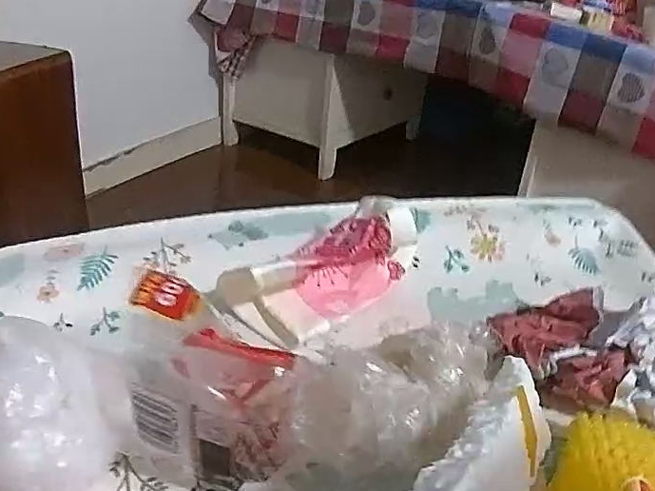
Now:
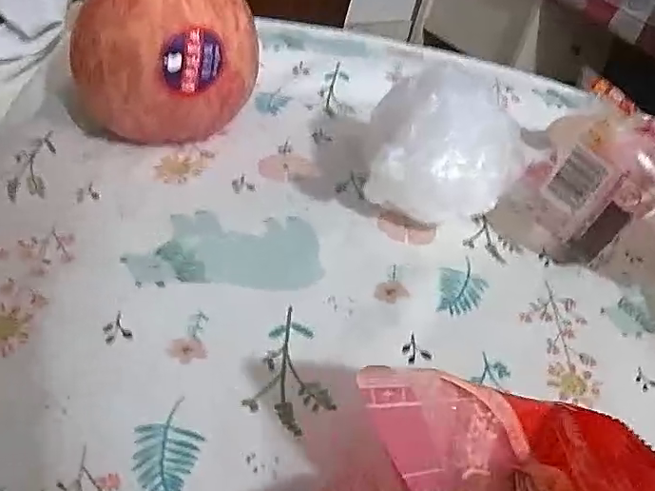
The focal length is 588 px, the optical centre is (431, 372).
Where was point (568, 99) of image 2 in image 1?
[258, 228]
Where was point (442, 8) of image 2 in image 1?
[245, 93]
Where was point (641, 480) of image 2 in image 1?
out of view
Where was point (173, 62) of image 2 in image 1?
out of view
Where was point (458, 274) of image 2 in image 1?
out of view
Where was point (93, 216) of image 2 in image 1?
out of view
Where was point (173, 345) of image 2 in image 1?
out of view
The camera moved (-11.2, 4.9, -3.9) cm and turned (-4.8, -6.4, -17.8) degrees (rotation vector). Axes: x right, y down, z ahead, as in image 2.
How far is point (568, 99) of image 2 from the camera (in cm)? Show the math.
Same point in image 1: (258, 228)
Lens distortion: too large to triangulate
Depth ≈ 32.5 cm
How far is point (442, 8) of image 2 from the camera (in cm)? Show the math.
Same point in image 1: (245, 93)
Lens distortion: too large to triangulate
Depth ≈ 141.8 cm
